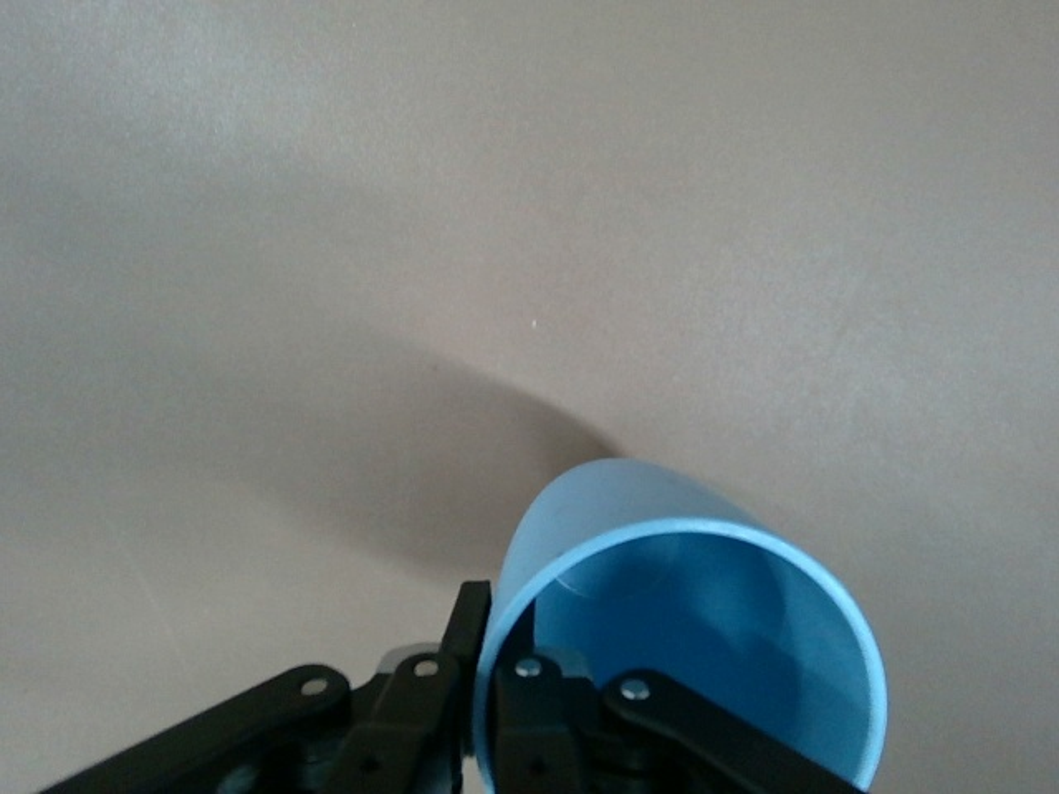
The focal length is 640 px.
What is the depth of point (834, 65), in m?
0.20
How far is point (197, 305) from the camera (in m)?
0.21
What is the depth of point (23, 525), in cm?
22.7
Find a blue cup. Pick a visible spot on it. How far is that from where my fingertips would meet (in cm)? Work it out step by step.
Where the fingertips would meet: pixel (494, 646), depth ≈ 16.4 cm
Blue cup: pixel (646, 571), depth ≈ 22.0 cm
Ahead = object depth − fingertip depth = 22.0 − 16.4 = 5.6 cm
Right of the fingertips ≈ 4.9 cm
Down from the fingertips ≈ -0.5 cm
Total distance = √(ahead² + right² + down²) = √(5.6² + 4.9² + (-0.5)²) = 7.5 cm
